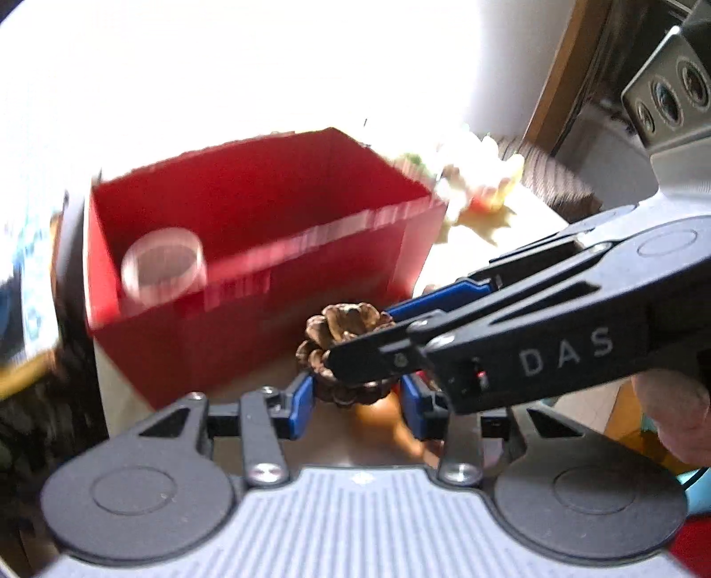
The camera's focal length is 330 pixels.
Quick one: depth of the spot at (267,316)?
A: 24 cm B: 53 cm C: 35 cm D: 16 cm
A
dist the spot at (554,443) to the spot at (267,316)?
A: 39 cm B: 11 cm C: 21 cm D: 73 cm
C
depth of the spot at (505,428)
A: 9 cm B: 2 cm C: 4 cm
A
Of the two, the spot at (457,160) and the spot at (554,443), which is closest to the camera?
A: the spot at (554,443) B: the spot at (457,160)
A
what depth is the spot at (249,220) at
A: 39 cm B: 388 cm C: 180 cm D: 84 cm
A
